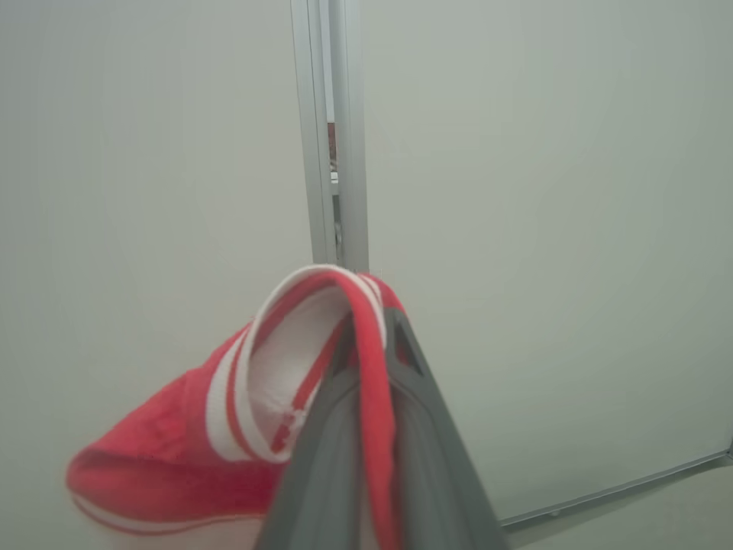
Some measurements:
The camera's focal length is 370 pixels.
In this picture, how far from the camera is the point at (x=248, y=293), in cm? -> About 43.2 cm.
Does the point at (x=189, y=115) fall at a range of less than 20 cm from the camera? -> No.
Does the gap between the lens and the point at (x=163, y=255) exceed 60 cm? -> No.
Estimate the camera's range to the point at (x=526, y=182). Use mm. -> About 450 mm.
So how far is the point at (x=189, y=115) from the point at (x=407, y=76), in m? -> About 0.221 m.
